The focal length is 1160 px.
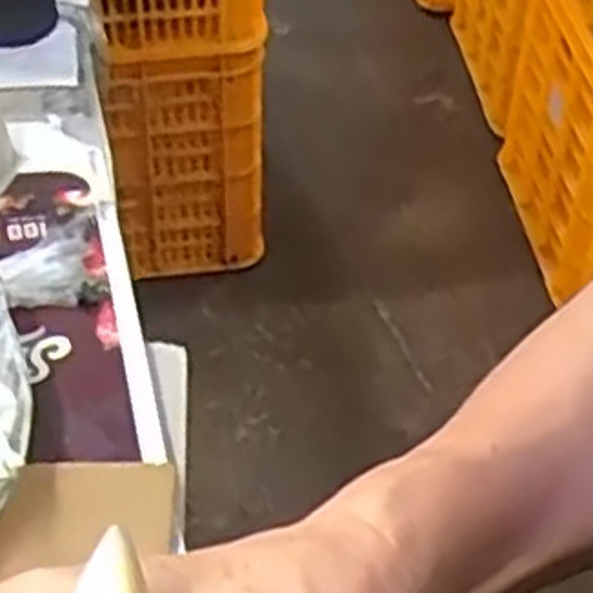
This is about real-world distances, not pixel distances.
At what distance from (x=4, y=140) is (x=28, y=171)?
0.071 ft

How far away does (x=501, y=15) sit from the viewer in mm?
1910

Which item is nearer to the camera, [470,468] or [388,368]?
[470,468]

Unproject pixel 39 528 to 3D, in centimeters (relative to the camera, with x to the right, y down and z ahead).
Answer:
(-10.5, 9.5, 46.8)

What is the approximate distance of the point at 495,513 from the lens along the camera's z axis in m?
0.287

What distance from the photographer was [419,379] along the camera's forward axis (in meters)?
1.637

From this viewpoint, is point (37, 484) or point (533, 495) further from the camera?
point (37, 484)

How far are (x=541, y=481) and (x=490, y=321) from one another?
1.451 metres

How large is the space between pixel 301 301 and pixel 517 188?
0.421 meters

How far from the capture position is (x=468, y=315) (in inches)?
67.75

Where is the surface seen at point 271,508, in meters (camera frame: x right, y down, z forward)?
(-0.031, 0.267, 1.448)

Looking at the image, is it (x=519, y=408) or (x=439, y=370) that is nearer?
(x=519, y=408)

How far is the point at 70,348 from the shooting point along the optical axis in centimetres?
55.1

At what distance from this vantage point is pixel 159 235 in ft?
5.468

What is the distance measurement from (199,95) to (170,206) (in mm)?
185

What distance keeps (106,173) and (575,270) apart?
1.013 meters

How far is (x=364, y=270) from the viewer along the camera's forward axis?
1.784 metres

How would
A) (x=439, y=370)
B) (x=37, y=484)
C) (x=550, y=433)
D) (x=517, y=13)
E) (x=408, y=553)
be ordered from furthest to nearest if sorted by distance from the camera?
(x=517, y=13)
(x=439, y=370)
(x=37, y=484)
(x=550, y=433)
(x=408, y=553)

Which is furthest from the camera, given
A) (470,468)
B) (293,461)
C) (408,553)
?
(293,461)

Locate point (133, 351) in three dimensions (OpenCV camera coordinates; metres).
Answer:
(-0.079, 0.027, 0.558)

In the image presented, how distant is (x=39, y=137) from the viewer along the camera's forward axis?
670 mm

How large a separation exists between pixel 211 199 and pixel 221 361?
0.770 feet

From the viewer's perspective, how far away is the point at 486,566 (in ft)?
0.922
